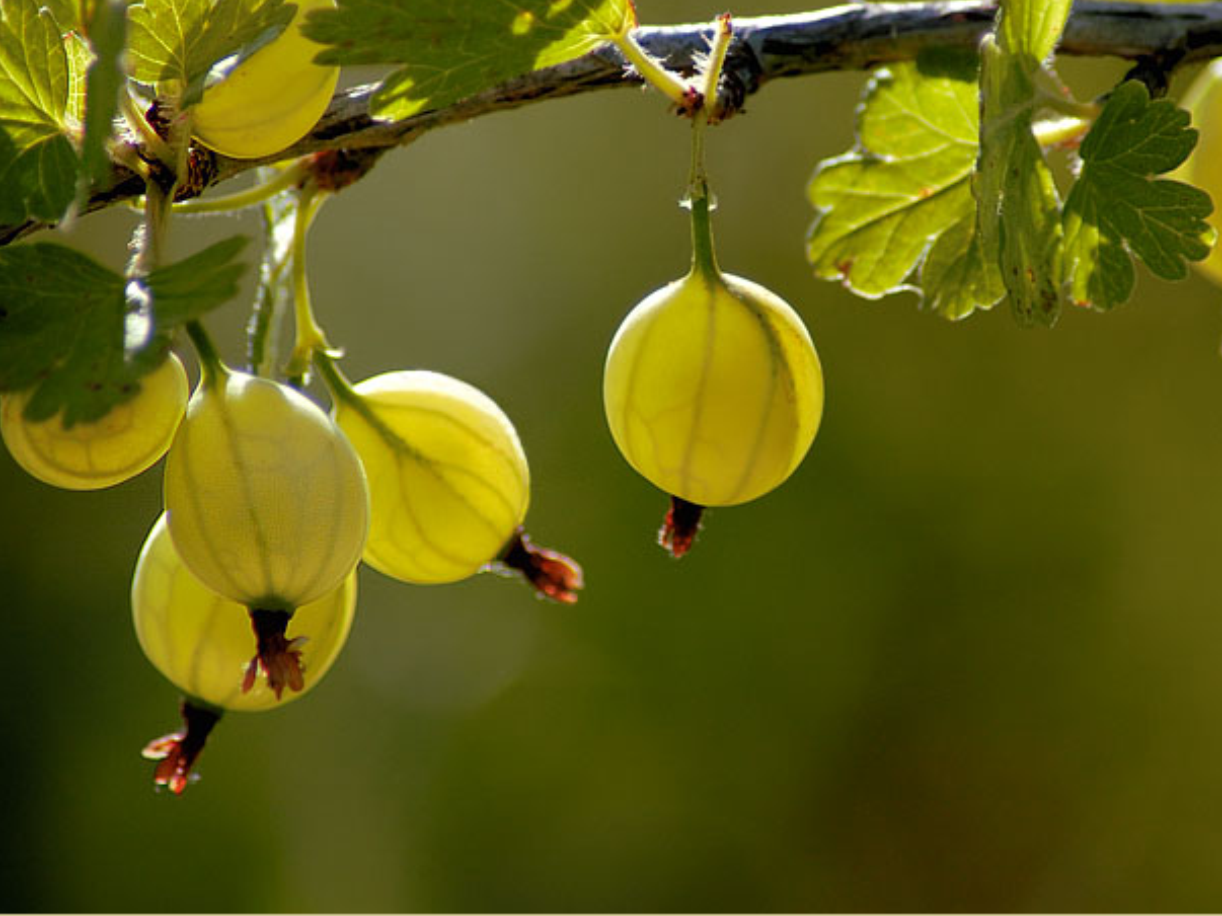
Prompt: Measured side to side, is the yellow-green gooseberry at [712, 390] larger than 40 mm?
Response: no

Prompt: Could you tell me how long the yellow-green gooseberry at [712, 390] is in the real world?
Response: roughly 27 mm

Prompt: What distance separates the yellow-green gooseberry at [712, 390] from the camera?
Response: roughly 161 mm

Prompt: What depth does the camera see the green leaf at [1010, 116] at?
Response: roughly 157 mm

